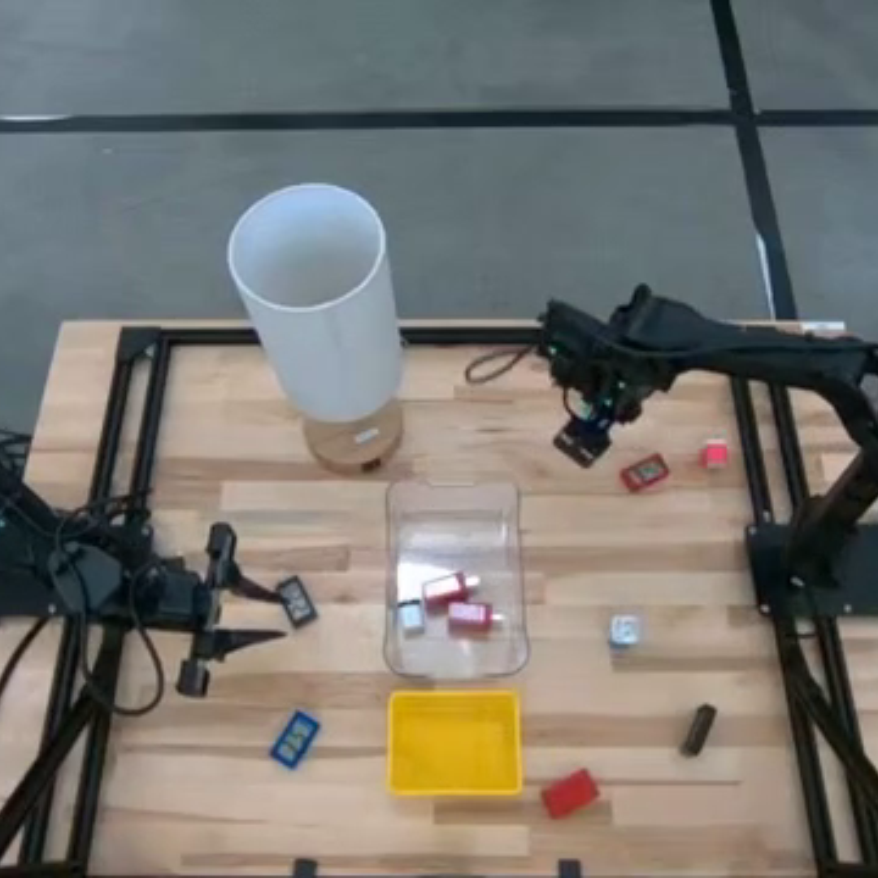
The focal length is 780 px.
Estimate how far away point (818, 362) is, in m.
0.687
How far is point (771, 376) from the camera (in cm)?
72.4
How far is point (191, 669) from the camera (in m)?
0.782
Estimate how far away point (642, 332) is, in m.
0.772
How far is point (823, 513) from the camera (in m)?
0.855
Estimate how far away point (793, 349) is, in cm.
70.5
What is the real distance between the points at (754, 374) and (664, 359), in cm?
8.5
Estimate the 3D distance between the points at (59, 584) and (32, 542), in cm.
9.5
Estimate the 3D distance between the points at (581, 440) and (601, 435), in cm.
2.4
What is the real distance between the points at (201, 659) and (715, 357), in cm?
60.0
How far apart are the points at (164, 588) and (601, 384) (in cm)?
52.1
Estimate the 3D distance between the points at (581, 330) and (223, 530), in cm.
44.3
